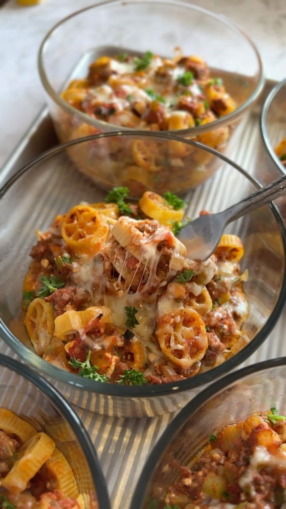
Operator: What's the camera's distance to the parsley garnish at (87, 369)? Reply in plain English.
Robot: From where the picture was taken, the parsley garnish at (87, 369) is about 0.382 m away.
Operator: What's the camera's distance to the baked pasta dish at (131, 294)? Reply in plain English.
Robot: From where the picture was taken, the baked pasta dish at (131, 294) is about 0.405 m away.
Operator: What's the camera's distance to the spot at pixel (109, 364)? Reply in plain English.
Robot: From where the picture was taken, the spot at pixel (109, 364) is about 0.392 m away.
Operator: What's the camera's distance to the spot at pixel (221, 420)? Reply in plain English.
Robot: From where the picture was taken, the spot at pixel (221, 420) is about 0.389 m away.
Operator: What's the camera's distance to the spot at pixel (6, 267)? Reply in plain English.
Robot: From where the picture was taken, the spot at pixel (6, 267) is about 0.449 m away.
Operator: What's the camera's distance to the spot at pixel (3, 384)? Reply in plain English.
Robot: From where the picture was taken, the spot at pixel (3, 384) is about 0.383 m away.
